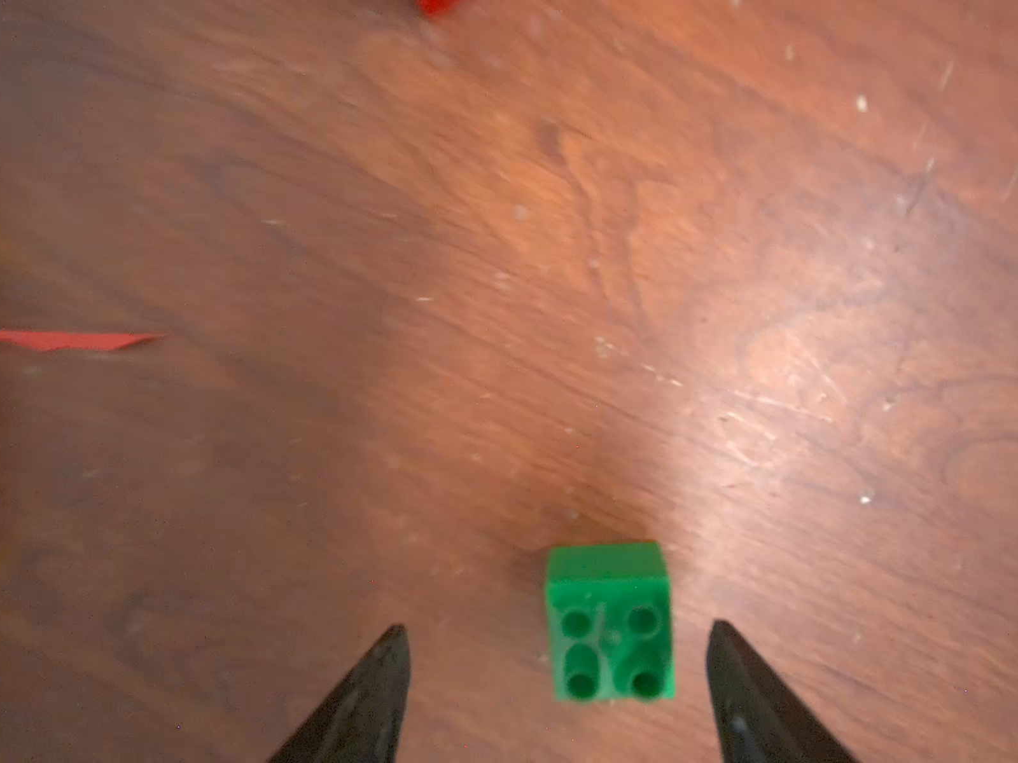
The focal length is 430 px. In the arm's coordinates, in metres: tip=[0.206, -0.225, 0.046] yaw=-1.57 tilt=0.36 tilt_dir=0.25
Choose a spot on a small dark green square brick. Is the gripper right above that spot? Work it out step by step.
Small dark green square brick: pixel (611, 624)
Spot straight below the gripper: (567, 601)
Gap right in the picture ≈ 0.011 m
Gap up in the picture ≈ -0.004 m
Picture right, in the arm's axes = (cos(yaw), sin(yaw)) = (cos(-1.57), sin(-1.57)) = (0.001, -1.000)
Picture up, in the arm's axes = (-sin(yaw), cos(yaw)) = (1.000, 0.001)
Move = gap right * picture right + gap up * picture up = 0.011 * (0.001, -1.000) + (-0.004) * (1.000, 0.001) = (-0.004, -0.011) m
Goal = tip + move = (0.206, -0.225) + (-0.004, -0.011) = (0.202, -0.236) m
Length of the move = sqrt((-0.004)^2 + (-0.011)^2) = 0.012 m
Lined up (within 0.02 m)? 0.012 < 0.02, so yes
